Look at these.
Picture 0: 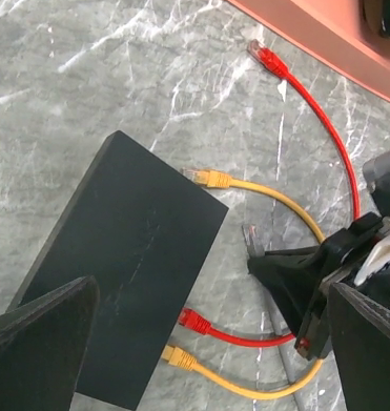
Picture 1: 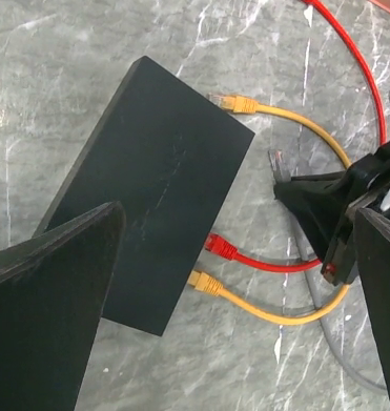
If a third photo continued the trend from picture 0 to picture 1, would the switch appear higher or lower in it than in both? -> Higher.
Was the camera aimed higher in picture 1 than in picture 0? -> No.
